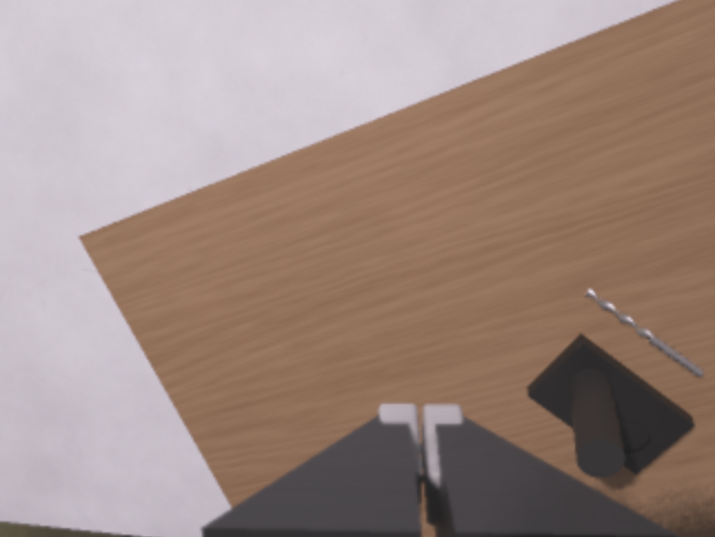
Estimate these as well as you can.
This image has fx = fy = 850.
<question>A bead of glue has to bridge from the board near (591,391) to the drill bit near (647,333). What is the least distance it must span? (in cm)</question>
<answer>1.7 cm.</answer>
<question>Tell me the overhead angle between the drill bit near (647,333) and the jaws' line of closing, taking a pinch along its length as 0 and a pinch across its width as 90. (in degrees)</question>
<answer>34 degrees.</answer>
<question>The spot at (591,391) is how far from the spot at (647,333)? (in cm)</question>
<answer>4.3 cm.</answer>
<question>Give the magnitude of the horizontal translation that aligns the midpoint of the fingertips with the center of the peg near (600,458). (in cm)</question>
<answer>14.2 cm.</answer>
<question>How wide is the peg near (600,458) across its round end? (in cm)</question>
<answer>2.0 cm.</answer>
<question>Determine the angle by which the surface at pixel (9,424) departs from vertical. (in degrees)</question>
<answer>90 degrees.</answer>
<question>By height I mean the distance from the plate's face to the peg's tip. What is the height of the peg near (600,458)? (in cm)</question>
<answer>6.3 cm.</answer>
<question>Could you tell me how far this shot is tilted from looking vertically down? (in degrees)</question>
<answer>24 degrees.</answer>
